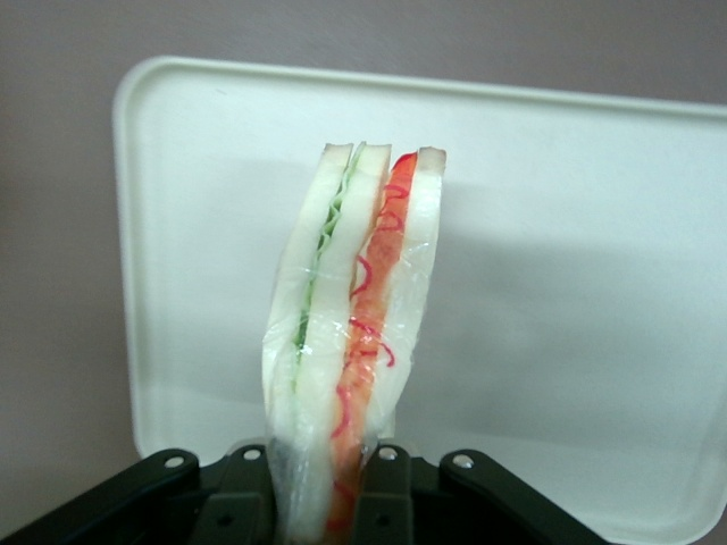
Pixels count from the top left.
**Question:** From the camera's viewpoint, is pixel (282, 368) closer in than pixel (504, 338)?
**Answer:** yes

**Question:** From the camera's viewpoint, is pixel (646, 245) closer in than pixel (155, 466)?
**Answer:** no

**Question:** From the camera's viewpoint, is pixel (398, 412) closer in than pixel (548, 179)?
**Answer:** no

**Question:** What is the Euclidean distance between pixel (504, 338) and pixel (155, 466)? I need it in centimeters. Tell me briefly.
**Answer:** About 20.3 centimetres, straight-line.

**Question:** What's the depth to pixel (368, 354)? I need it in centimeters. Tell me briefly.
**Answer:** 12.2 centimetres.

**Question:** If you measured straight from pixel (398, 412) to pixel (368, 354) with a ruler, what would you get? I need it in centimeters. Tell me briefly.
**Answer:** 17.2 centimetres

**Question:** how far between pixel (282, 368) and pixel (646, 245)
I need it in centimeters. Tell me briefly.
**Answer:** Just about 21.7 centimetres.

